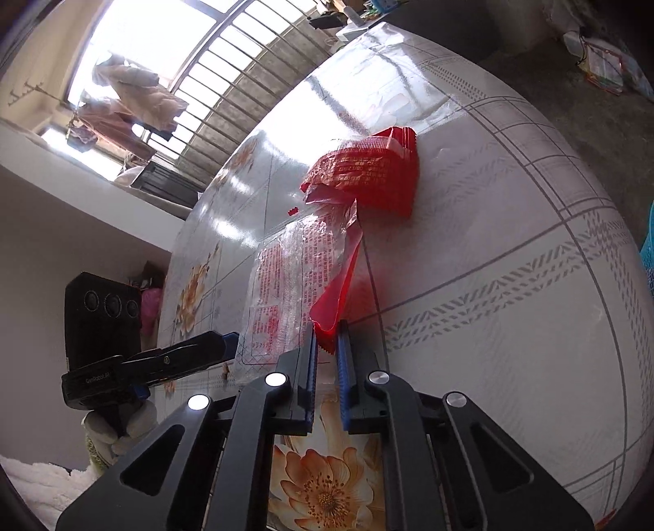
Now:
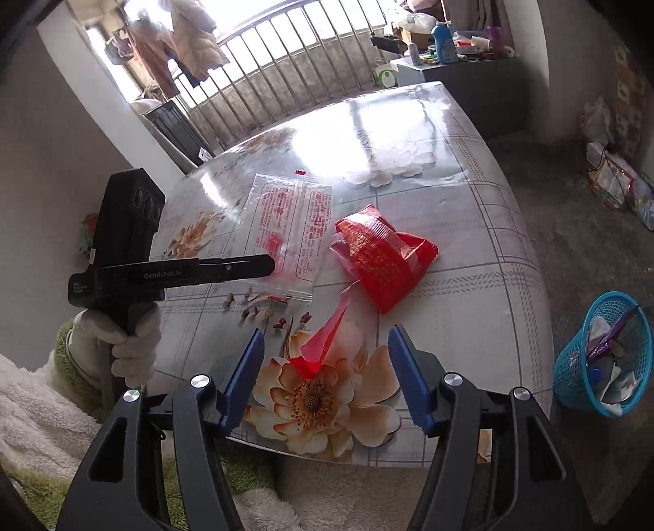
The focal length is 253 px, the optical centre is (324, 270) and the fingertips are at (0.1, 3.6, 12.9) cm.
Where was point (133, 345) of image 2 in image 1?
[127, 444]
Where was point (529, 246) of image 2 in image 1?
[589, 173]
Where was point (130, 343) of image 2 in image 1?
[124, 442]
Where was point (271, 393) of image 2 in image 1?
[282, 486]
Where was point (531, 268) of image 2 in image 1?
[608, 209]
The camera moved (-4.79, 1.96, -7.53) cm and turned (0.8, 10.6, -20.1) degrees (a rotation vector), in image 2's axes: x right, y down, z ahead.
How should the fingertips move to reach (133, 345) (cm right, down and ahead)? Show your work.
Same point in image 1: (127, 444)
Lens distortion: too large to triangulate
Depth: about 15.3 cm
Right of the camera: about -15.4 cm
Down from the camera: about 6.0 cm
From the fingertips = (right, down, depth) - fingertips = (-15.4, 6.0, 15.3) - (0.1, 3.6, 12.9) = (-15.5, 2.4, 2.4) cm
If I closed now, would that point be between the fingertips? no
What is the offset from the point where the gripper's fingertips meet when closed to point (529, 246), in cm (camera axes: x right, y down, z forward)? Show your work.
Same point in image 1: (589, 173)
Lens distortion: too large to triangulate
Depth: about 16.6 cm
Right of the camera: about 17.9 cm
Down from the camera: about -2.0 cm
From the fingertips = (right, down, depth) - fingertips = (17.9, -2.0, 16.6) - (0.1, 3.6, 12.9) = (17.8, -5.6, 3.7) cm
If I closed now, would that point be between the fingertips? no
